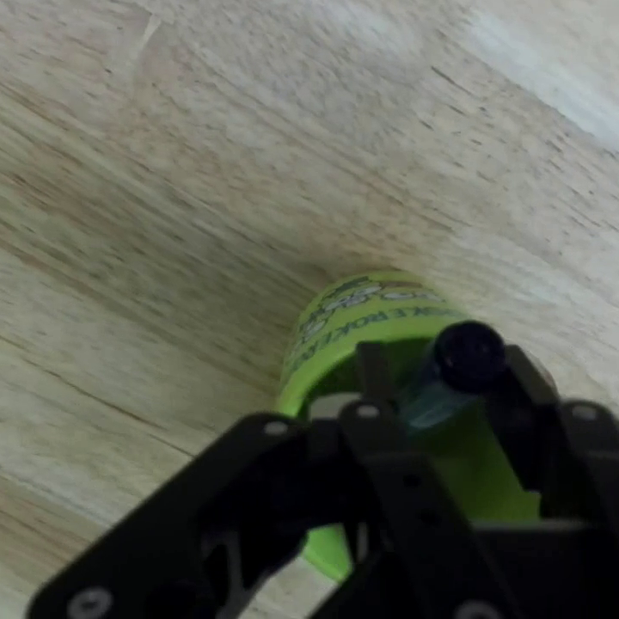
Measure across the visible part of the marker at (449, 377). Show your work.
Actual size ≈ 1.8 cm
Opposite edges: (427, 350), (471, 404)
Apparent size = √((471 - 427)² + (404 - 350)²) = 70 px
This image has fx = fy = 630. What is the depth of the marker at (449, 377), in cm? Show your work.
Depth = focal length · actual size / apparent size = 630 · 1.8 / 70 = 16.2 cm
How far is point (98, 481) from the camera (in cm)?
28.3
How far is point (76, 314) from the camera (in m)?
0.264
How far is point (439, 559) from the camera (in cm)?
7.9
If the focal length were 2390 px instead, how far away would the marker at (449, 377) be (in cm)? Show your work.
Depth = focal length · actual size / apparent size = 2390 · 1.8 / 70 = 61.5 cm
